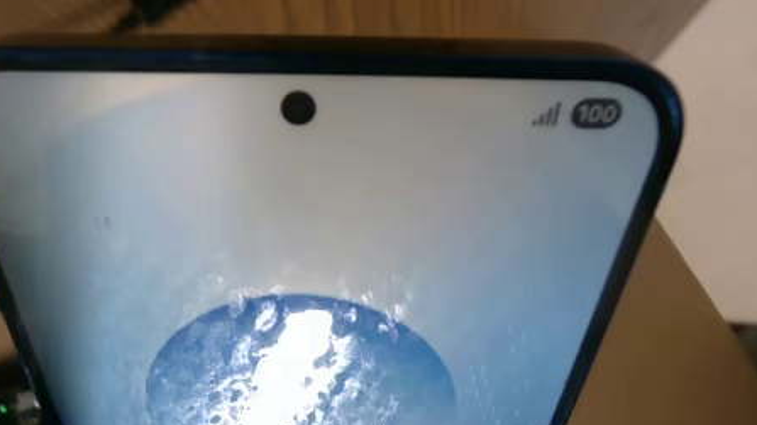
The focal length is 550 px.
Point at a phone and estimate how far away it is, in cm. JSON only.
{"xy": [307, 227], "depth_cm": 6.5}
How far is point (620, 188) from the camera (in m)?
0.06
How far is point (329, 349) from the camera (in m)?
0.07
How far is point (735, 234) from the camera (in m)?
0.68
